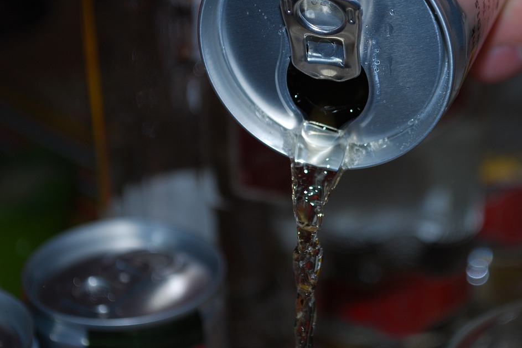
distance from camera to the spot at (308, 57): 23.0 centimetres
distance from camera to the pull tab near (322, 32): 22.4 centimetres
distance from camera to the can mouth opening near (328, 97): 24.1 centimetres
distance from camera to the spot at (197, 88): 36.0 centimetres
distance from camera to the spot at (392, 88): 23.4 centimetres
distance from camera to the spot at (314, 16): 22.5 centimetres
